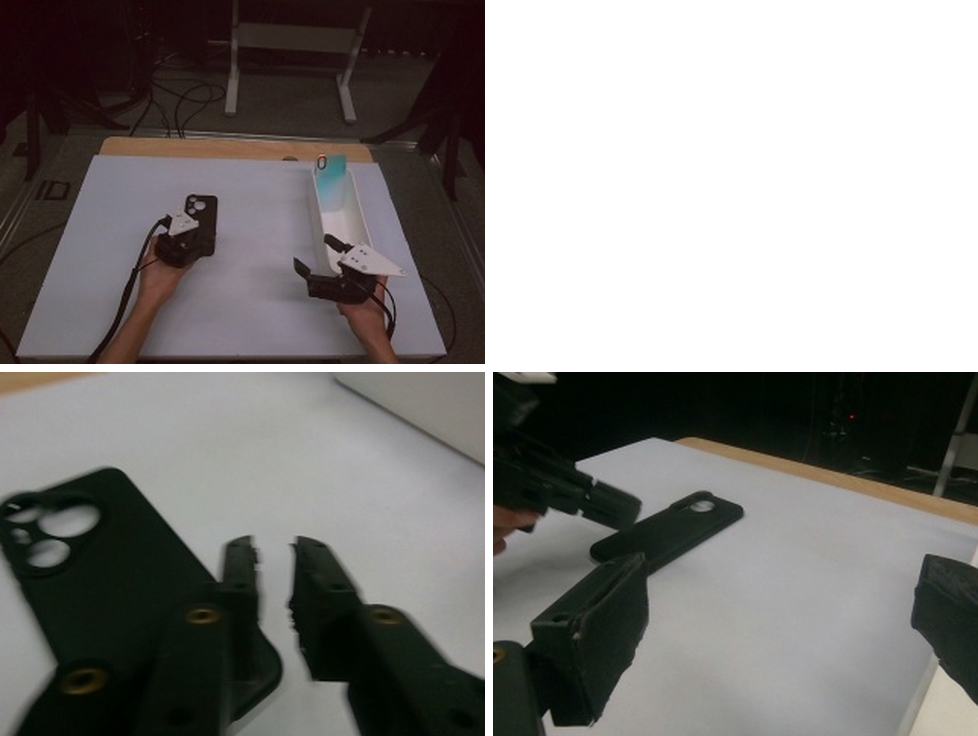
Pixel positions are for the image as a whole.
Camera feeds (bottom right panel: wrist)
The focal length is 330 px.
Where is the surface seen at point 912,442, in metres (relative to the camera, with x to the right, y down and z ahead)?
(0.850, -0.536, 1.545)

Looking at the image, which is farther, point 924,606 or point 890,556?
point 890,556

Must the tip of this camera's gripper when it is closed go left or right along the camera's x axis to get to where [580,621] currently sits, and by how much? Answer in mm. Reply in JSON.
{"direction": "left", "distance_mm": 42}

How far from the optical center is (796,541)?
34.8cm

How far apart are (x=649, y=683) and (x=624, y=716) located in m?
0.025

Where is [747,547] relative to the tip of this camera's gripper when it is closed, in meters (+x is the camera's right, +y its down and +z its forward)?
(-0.001, -0.013, 0.231)

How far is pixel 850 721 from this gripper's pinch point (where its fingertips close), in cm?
13.5

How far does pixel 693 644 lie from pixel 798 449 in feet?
4.861

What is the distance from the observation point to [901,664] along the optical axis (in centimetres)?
22.2

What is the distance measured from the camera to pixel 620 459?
0.568 m

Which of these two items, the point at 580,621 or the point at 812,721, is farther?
the point at 812,721

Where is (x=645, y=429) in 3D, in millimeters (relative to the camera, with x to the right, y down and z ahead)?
(-388, -541, 1433)

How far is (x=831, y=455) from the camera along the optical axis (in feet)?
5.972

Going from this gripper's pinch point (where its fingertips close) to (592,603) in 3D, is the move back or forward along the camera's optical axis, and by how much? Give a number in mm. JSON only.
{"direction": "back", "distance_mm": 43}

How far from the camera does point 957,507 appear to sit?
435 millimetres

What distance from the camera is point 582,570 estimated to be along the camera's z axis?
0.322 m

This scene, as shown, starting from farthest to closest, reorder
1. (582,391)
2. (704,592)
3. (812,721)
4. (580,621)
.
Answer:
(582,391) → (704,592) → (812,721) → (580,621)

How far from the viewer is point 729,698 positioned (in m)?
0.208

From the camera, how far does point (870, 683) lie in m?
0.211

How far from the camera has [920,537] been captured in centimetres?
34.5

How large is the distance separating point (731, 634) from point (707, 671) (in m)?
0.035

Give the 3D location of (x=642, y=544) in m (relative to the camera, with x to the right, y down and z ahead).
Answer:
(-0.094, -0.010, 0.337)

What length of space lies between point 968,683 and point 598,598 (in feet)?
0.278

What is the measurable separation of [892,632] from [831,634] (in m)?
0.046

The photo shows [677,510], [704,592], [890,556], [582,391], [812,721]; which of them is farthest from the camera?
[582,391]

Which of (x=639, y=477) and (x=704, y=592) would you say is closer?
(x=704, y=592)

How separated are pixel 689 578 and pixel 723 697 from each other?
0.122 metres
